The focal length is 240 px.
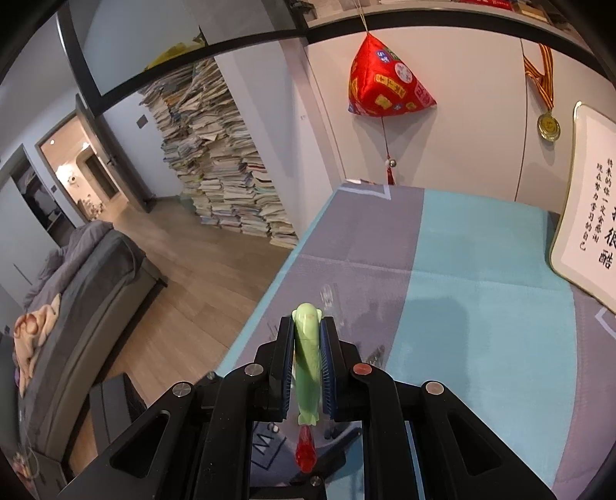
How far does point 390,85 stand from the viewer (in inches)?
12.57

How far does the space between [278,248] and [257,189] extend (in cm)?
32.8

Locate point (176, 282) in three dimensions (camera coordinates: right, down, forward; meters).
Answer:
(-0.796, 0.120, 1.300)

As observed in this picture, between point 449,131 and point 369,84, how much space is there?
0.247 m

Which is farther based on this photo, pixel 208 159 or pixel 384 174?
pixel 208 159

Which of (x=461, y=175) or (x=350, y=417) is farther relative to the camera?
(x=461, y=175)

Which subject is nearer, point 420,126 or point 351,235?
point 351,235

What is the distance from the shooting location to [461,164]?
0.462 meters

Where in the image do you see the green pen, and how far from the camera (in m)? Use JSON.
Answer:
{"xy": [307, 346], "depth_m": 0.114}

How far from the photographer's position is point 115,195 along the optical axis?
379.0 cm

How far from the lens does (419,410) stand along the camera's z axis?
0.063 m

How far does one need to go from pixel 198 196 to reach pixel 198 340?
2.957 ft

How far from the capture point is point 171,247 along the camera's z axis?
1.615m

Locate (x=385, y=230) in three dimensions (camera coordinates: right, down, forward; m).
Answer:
(0.118, -0.048, 0.337)

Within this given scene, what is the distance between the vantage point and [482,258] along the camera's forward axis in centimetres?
25.0

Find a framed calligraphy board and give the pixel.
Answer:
(589, 215)

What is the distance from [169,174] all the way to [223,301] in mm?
1682

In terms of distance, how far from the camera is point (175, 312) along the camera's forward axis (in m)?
1.126

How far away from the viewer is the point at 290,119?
551 mm
